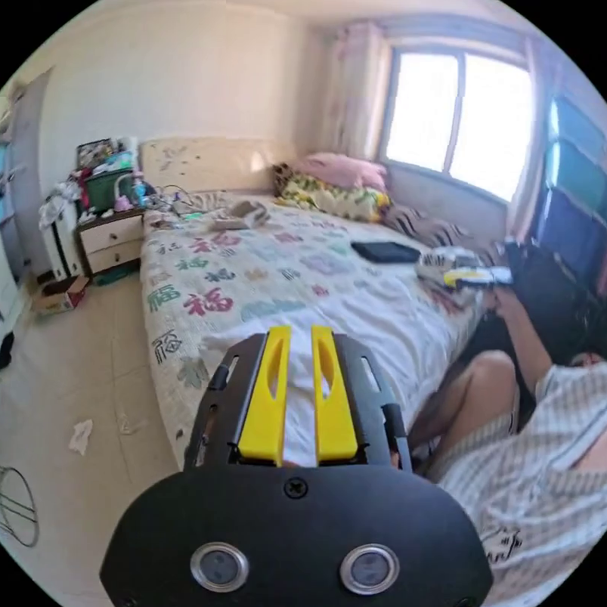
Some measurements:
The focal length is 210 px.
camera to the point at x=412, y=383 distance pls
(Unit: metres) 0.380 metres
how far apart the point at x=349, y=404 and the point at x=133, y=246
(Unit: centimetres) 193.2 centimetres
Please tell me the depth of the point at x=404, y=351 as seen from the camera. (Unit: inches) 16.4 inches
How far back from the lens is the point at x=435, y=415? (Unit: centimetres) 56.9 centimetres
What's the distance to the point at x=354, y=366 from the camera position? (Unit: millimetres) 90 millimetres
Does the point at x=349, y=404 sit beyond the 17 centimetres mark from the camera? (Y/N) N
